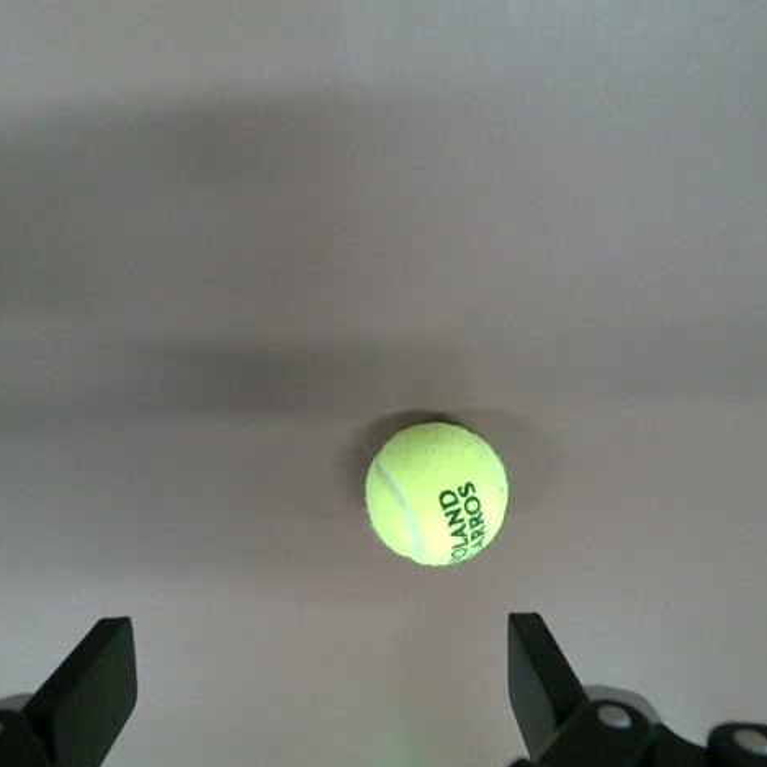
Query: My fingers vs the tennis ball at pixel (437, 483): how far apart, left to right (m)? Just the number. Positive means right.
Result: +0.044
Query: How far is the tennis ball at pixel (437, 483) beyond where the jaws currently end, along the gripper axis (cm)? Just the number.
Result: 11.4
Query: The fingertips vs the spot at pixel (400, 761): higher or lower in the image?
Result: higher
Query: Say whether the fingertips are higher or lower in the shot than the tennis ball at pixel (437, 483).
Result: lower
